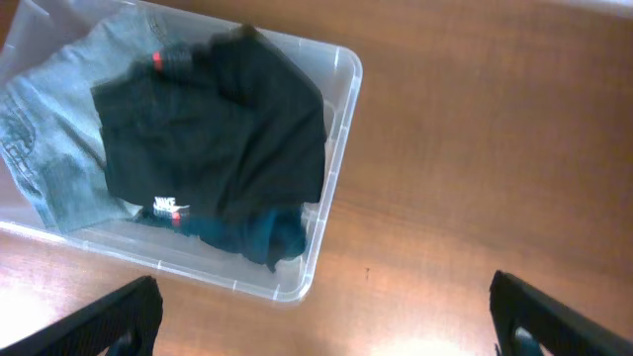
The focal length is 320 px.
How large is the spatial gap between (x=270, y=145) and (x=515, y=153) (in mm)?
373

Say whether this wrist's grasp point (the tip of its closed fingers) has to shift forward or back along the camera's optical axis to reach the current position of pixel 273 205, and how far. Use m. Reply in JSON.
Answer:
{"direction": "forward", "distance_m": 0.257}

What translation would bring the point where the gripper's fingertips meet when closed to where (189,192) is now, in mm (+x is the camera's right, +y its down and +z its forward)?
(-123, -20, 223)

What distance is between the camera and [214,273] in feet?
1.083

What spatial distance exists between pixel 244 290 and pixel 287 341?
0.171 meters

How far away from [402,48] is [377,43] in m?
0.039

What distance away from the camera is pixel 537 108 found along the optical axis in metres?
0.486

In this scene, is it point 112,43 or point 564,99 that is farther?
point 564,99

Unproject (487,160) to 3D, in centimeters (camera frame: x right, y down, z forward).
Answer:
(25.8, -2.4, 47.5)

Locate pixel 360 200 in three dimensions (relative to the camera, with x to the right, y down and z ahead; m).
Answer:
(0.068, 0.034, 0.467)

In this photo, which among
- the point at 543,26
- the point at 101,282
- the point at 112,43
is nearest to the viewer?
the point at 112,43

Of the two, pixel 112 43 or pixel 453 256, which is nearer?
pixel 112 43

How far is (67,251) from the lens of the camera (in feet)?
1.503

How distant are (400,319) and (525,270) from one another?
194 millimetres

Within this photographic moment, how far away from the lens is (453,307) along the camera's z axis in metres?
0.449

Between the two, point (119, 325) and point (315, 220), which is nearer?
point (119, 325)

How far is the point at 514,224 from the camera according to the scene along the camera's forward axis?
0.463 metres

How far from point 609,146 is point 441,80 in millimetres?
270

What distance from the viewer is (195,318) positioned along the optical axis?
44.8 centimetres

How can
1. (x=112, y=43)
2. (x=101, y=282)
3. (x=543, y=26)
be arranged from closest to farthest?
(x=112, y=43)
(x=101, y=282)
(x=543, y=26)

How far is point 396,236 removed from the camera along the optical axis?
0.460 metres

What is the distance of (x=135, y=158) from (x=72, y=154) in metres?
0.081

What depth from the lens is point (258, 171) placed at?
34.3 centimetres

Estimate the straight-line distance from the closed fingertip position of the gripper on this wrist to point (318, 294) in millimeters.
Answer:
379

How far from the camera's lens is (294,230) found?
0.367 metres

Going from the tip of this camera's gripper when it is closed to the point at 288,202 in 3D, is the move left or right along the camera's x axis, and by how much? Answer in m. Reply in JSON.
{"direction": "left", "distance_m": 0.027}

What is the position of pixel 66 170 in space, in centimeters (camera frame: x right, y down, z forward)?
(-26.6, -0.7, 34.2)
